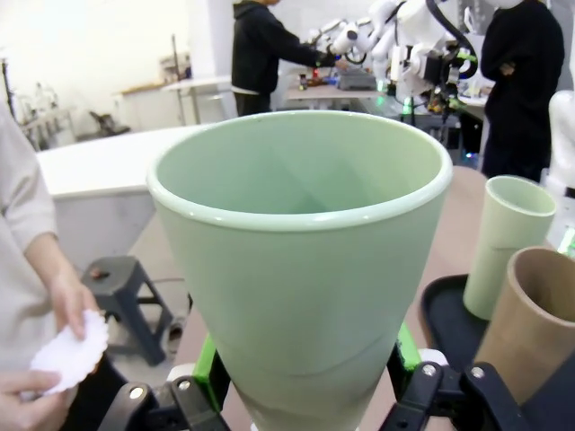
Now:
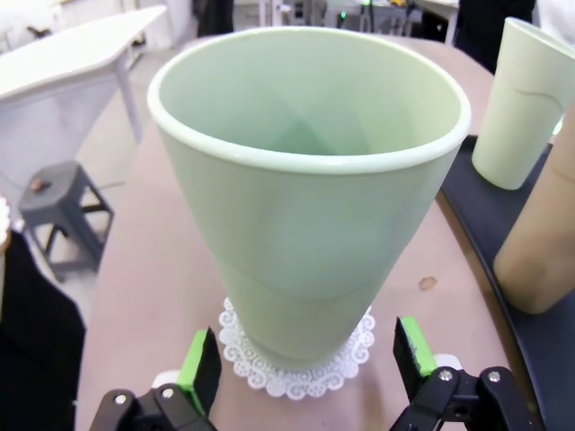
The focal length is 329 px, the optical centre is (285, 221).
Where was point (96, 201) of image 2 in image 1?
[150, 295]
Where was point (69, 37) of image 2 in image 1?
[133, 143]
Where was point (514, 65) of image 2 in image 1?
[490, 227]
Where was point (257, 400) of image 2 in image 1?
out of view
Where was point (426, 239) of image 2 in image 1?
hidden
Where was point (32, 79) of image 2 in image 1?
[101, 184]
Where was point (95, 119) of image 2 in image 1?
[152, 214]
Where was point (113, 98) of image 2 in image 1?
hidden
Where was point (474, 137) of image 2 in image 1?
[470, 276]
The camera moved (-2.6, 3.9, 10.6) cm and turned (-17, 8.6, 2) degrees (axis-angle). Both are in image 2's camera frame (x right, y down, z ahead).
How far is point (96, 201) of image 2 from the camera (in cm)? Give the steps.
Match in image 1: (150, 295)
Lens distortion: too large to triangulate
Estimated depth ≈ 134.1 cm
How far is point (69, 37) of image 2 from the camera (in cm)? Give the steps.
Match in image 1: (133, 143)
Lens distortion: too large to triangulate
Estimated depth ≈ 81.4 cm
